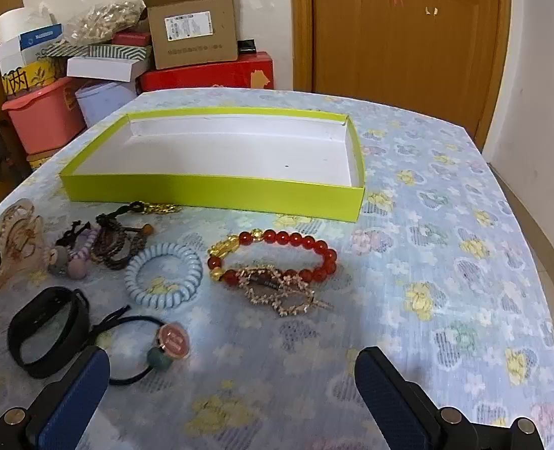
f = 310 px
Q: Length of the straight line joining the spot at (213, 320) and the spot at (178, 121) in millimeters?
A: 272
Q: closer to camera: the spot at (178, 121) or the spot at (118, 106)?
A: spot at (178, 121)
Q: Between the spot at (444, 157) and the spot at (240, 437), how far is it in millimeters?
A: 371
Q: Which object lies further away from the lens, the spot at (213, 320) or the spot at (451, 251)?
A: spot at (451, 251)
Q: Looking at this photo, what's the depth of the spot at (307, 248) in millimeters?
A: 217
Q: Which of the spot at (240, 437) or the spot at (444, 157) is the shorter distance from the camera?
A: spot at (240, 437)
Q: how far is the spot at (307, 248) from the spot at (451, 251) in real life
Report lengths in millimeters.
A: 121
